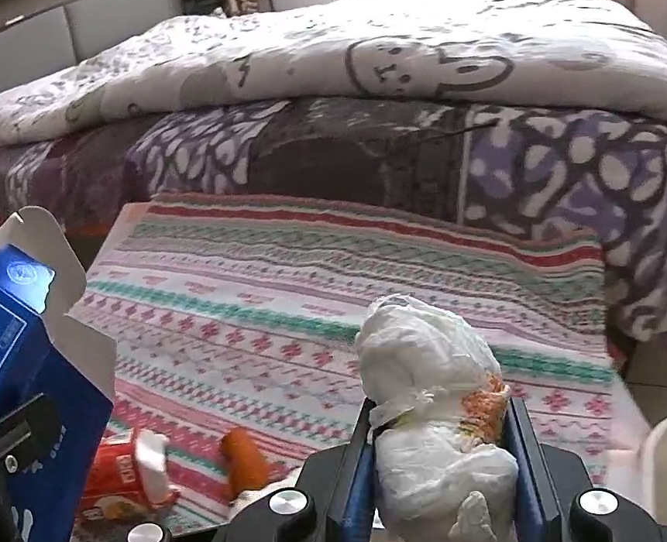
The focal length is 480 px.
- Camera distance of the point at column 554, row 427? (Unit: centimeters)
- 27 cm
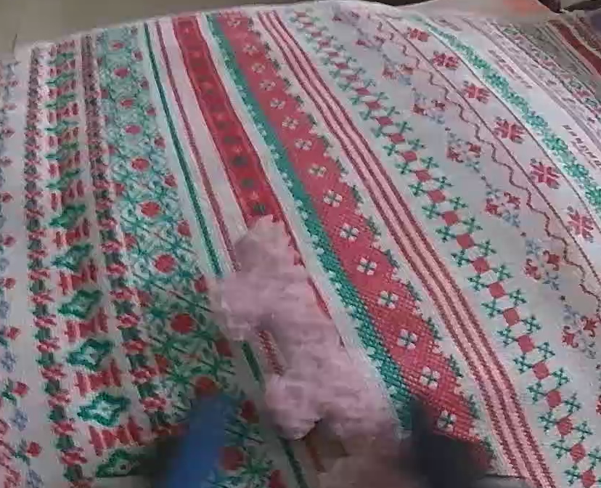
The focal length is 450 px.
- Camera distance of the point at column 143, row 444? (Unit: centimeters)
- 11 cm
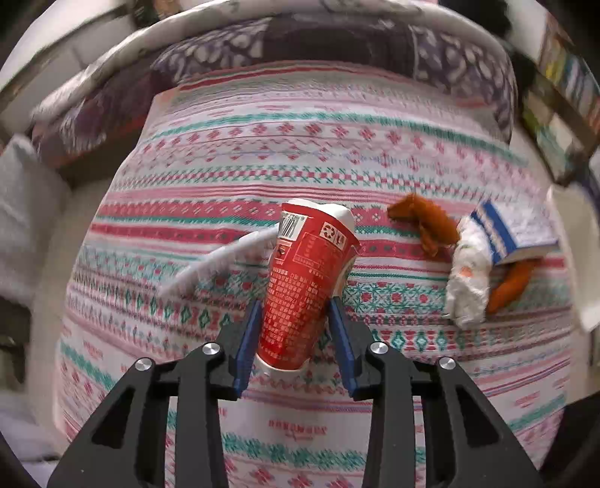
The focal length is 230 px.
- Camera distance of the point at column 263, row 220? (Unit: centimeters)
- 19 cm
